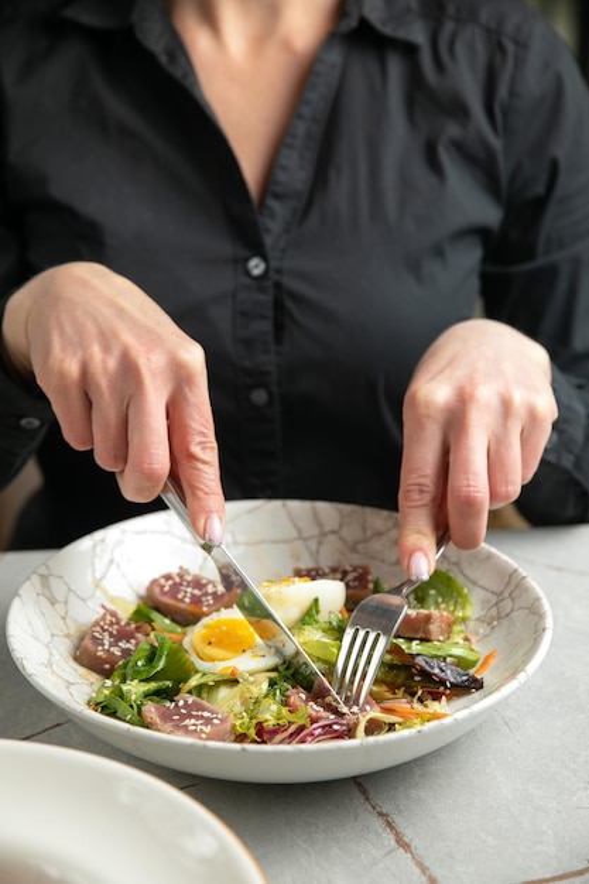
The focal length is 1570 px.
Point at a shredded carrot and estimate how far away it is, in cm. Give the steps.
Pixel: (410, 711)
Opposite edges: (380, 705), (447, 716)
Size in pixels = sqrt((447 - 380)**2 + (716 - 705)**2) = 68 px
Real size ~ 3.0 cm
Distance = focal length * real size / size in pixels = 1570 * 3.0 / 68 = 69.3 cm
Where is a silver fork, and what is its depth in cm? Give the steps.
Pixel: (372, 637)
Opposite edges: (339, 696), (445, 533)
Size in pixels = sqrt((445 - 339)**2 + (696 - 533)**2) = 194 px
Real size ~ 9.1 cm
Distance = focal length * real size / size in pixels = 1570 * 9.1 / 194 = 73.6 cm
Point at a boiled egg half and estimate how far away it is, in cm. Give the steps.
Pixel: (228, 644)
Opposite edges: (187, 633), (280, 660)
Size in pixels = sqrt((280 - 187)**2 + (660 - 633)**2) = 97 px
Real size ~ 4.6 cm
Distance = focal length * real size / size in pixels = 1570 * 4.6 / 97 = 74.5 cm
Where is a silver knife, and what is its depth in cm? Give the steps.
Pixel: (230, 561)
Opposite edges: (165, 485), (346, 713)
Size in pixels = sqrt((346 - 165)**2 + (713 - 485)**2) = 291 px
Real size ~ 14.3 cm
Distance = focal length * real size / size in pixels = 1570 * 14.3 / 291 = 77.2 cm
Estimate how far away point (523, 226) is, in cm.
104.5
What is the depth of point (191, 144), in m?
0.991
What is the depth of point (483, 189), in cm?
102.5
